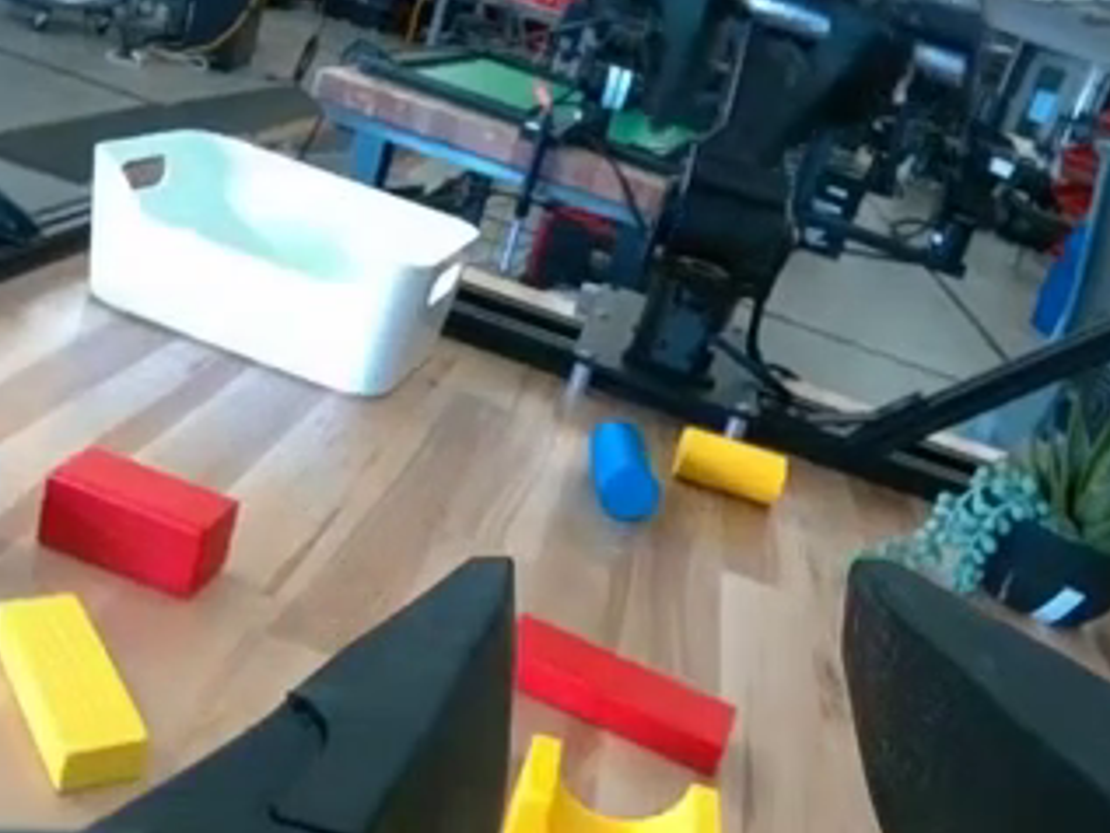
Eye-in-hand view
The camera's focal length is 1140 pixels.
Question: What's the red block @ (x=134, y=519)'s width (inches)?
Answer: 1.5 in

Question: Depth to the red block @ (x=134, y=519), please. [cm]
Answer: 40.0 cm

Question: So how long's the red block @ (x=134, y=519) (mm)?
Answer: 67 mm

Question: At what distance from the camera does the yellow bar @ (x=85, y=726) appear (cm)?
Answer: 31.8 cm

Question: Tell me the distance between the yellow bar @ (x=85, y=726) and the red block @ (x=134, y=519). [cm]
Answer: 9.9 cm

